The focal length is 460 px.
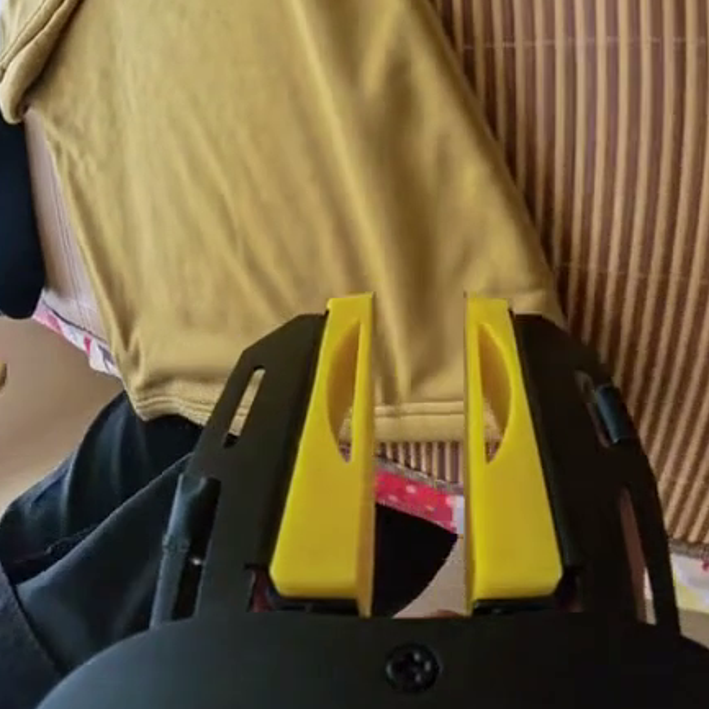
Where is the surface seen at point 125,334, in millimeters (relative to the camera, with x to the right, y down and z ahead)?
(-173, -12, 325)

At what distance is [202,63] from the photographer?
0.181m

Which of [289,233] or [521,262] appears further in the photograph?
[289,233]

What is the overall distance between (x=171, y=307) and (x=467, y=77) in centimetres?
21.8

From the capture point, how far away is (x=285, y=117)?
166 mm

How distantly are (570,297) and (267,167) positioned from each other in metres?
0.133

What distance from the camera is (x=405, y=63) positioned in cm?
12.9

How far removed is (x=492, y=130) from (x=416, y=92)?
28mm

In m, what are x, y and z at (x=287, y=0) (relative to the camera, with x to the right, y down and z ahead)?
(-0.029, -0.134, 0.143)

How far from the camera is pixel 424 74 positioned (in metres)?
0.127

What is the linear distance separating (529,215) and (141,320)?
10.52 inches

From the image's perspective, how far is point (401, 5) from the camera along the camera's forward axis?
0.389 ft

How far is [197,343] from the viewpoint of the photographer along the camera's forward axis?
26.8 cm

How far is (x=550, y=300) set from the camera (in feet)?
0.465

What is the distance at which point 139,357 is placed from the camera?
0.320 m
